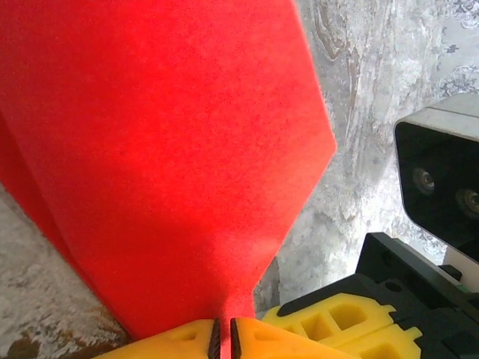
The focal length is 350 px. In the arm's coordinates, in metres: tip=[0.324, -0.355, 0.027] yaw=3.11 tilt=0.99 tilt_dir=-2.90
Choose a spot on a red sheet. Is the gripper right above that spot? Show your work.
Red sheet: at (153, 126)
Where the gripper would land: (222, 336)
Error right in the picture: about -0.024 m
Error up in the picture: about 0.055 m
Picture right, in the arm's axes = (cos(yaw), sin(yaw)) = (cos(3.11), sin(3.11)) = (-1.000, 0.032)
Picture up, in the arm's axes = (-sin(yaw), cos(yaw)) = (-0.032, -1.000)
Move = error right * picture right + error up * picture up = -0.024 * (-1.000, 0.032) + 0.055 * (-0.032, -1.000) = (0.022, -0.056) m
New position = tip + move = (0.324, -0.355) + (0.022, -0.056) = (0.346, -0.411) m
Distance to move = sqrt(0.022^2 + (-0.056)^2) = 0.060 m
Lined up (within 0.02 m)? 0.060 >= 0.02, so no
